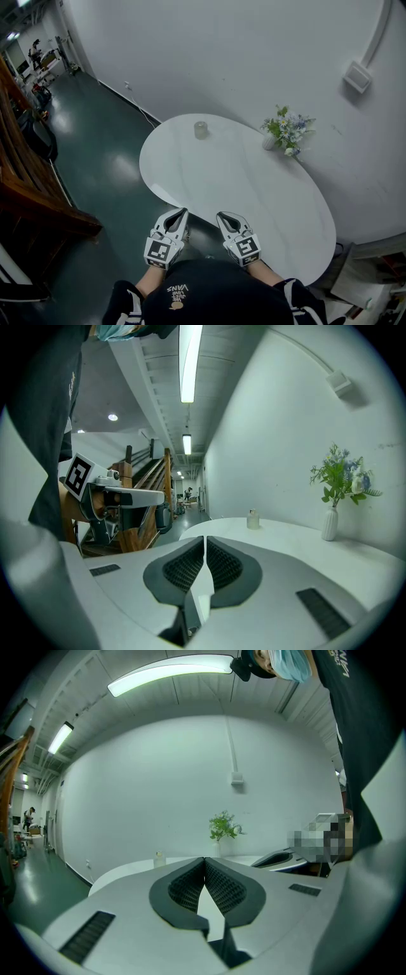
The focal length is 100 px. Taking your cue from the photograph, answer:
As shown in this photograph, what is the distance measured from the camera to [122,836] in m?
0.732

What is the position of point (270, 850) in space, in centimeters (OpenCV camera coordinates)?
(56.9, 32.8, 67.5)

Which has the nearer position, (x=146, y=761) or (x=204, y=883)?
(x=204, y=883)

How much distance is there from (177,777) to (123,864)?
98.4 centimetres

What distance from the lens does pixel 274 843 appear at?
0.682m

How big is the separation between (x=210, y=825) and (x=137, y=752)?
1.096 meters

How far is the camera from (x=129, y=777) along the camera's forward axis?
79.5 cm

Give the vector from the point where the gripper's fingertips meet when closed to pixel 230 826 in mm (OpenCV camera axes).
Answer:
(159, 41, 478)

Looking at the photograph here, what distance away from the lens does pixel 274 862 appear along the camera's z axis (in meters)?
0.168

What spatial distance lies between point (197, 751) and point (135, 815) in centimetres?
80.8

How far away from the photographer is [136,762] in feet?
2.665

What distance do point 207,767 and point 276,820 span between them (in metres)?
0.738

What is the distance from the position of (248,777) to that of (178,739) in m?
0.771

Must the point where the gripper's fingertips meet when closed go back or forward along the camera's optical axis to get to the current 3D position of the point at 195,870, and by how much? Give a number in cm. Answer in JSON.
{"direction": "back", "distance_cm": 2.8}

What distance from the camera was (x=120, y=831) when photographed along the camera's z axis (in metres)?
0.738

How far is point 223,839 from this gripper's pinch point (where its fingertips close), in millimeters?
626

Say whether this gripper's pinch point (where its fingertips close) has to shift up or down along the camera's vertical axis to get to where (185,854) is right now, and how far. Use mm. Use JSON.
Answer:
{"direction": "down", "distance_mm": 270}

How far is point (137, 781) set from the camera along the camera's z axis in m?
0.784

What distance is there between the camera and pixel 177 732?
0.830 metres

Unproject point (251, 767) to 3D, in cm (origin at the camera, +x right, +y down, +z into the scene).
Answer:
(42.1, -39.2, 75.6)

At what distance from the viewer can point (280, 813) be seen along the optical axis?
2.319 ft

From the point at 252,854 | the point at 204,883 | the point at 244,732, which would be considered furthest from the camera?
the point at 244,732

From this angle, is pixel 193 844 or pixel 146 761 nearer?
pixel 193 844

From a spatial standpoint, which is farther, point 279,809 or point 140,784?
point 140,784

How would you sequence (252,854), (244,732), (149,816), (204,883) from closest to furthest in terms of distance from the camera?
(204,883) < (252,854) < (149,816) < (244,732)

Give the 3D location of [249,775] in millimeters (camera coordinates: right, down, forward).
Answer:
(397, -315, 749)

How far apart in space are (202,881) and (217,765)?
83.0 cm
